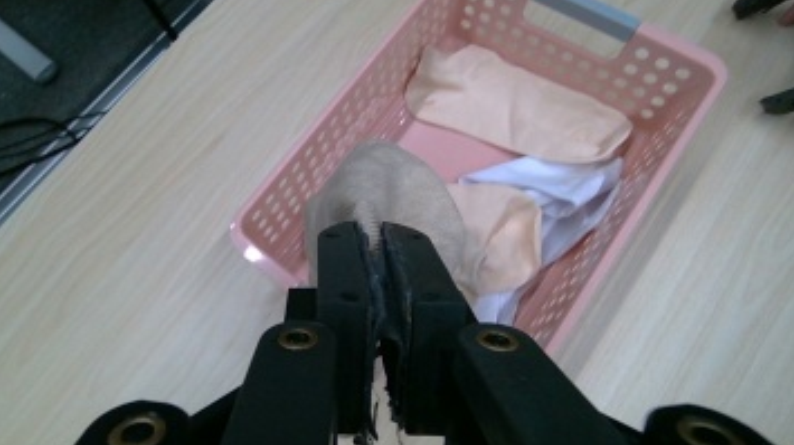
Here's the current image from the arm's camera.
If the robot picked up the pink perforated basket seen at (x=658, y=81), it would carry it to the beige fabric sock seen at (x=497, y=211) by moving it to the left in the frame.
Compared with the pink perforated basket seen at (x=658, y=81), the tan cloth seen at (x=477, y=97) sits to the left in the photo.
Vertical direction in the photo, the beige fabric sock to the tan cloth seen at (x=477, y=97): up.
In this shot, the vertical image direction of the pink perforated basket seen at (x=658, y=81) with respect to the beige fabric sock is up.
